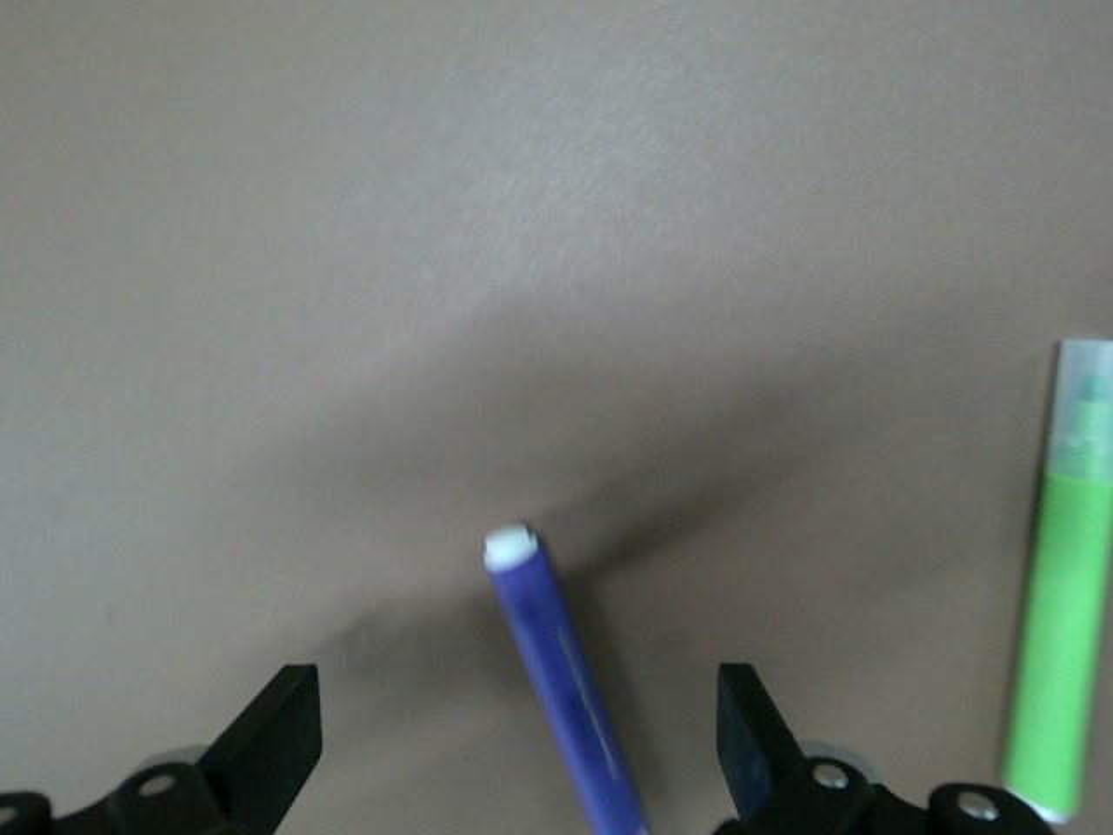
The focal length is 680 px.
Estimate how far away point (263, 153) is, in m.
0.164
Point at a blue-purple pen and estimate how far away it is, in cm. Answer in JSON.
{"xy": [560, 670], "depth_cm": 17.8}
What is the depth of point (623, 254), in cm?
16.7
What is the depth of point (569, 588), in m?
0.183
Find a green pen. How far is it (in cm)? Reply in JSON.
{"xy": [1065, 592], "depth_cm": 17.3}
